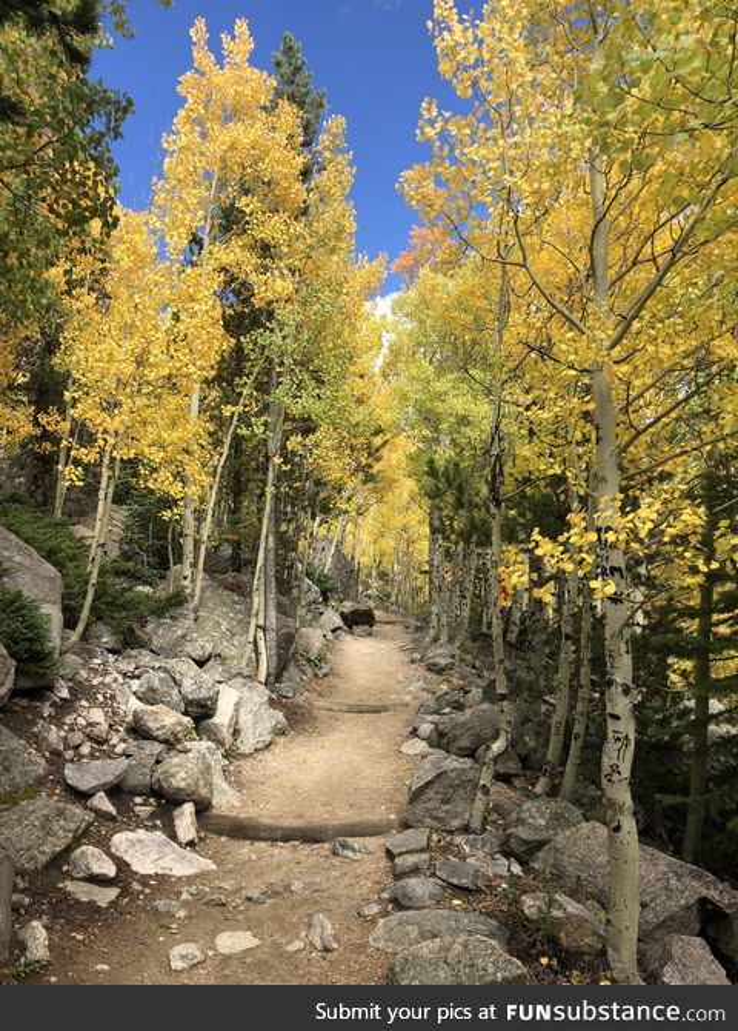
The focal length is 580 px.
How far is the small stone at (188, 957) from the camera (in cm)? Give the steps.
Opposite edges: (168, 957), (204, 957)
True size ~ 33.2 cm
Size in the image = 204 - 168 = 36 px
Depth = focal length * true size / size in the image = 580 * 33.2 / 36 = 534.9 cm
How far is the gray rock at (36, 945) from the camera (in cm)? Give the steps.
Opposite edges: (32, 920), (36, 965)
True size ~ 38.3 cm
Size in the image = sqrt((36 - 32)**2 + (965 - 920)**2) = 45 px
Depth = focal length * true size / size in the image = 580 * 38.3 / 45 = 493.6 cm
